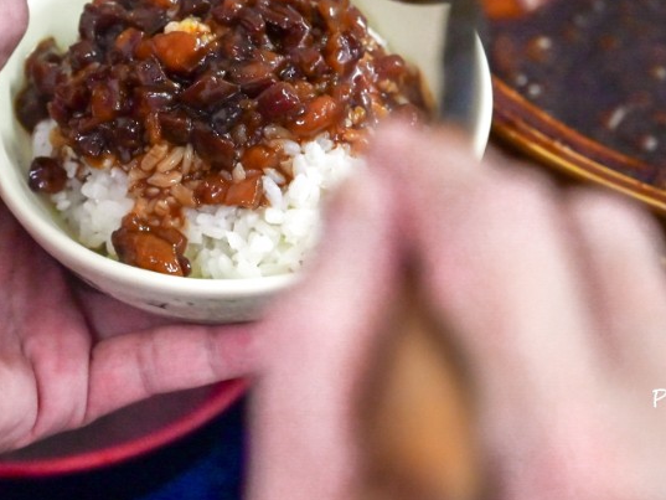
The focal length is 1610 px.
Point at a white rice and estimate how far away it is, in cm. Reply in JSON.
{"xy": [212, 222], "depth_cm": 36.0}
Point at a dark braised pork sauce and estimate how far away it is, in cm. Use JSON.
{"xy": [210, 86], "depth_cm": 35.5}
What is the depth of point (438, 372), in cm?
24.8
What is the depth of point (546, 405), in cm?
24.4
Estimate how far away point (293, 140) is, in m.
0.363
